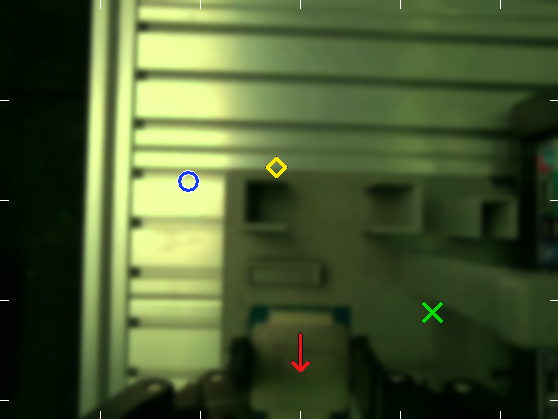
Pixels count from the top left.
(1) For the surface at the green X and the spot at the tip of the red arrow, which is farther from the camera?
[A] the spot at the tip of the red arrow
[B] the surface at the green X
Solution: [B] the surface at the green X
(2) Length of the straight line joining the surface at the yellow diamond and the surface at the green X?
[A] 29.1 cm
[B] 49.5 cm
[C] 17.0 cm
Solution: [C] 17.0 cm
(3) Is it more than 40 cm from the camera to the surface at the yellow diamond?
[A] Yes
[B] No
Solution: [B] No
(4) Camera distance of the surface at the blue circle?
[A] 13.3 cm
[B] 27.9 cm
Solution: [B] 27.9 cm
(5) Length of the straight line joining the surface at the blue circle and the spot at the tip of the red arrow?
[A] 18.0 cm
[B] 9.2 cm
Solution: [A] 18.0 cm
